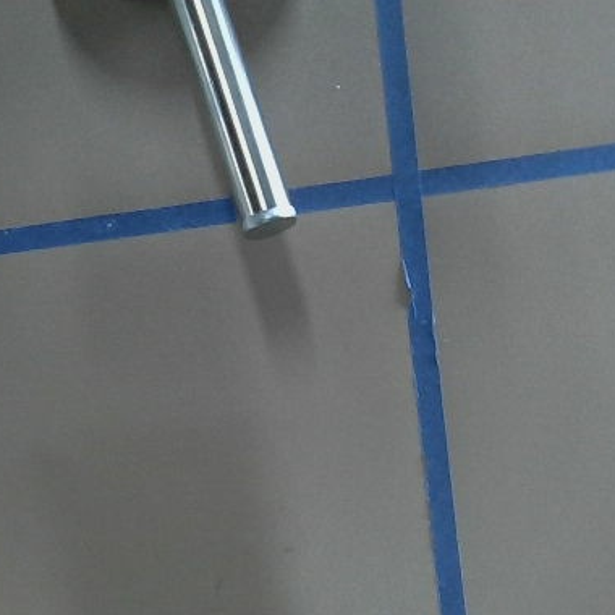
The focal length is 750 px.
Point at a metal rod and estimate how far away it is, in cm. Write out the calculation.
Pixel: (259, 193)
Opposite edges: (212, 119), (257, 105)
Size in pixels = √((257 - 212)² + (119 - 105)²) = 47 px
Physical size ≈ 1.5 cm
Distance from the camera = focal length × physical size / size in pixels = 750 × 1.5 / 47 = 23.9 cm
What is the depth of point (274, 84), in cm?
29.4
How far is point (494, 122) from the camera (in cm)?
28.9
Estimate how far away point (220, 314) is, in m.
0.301
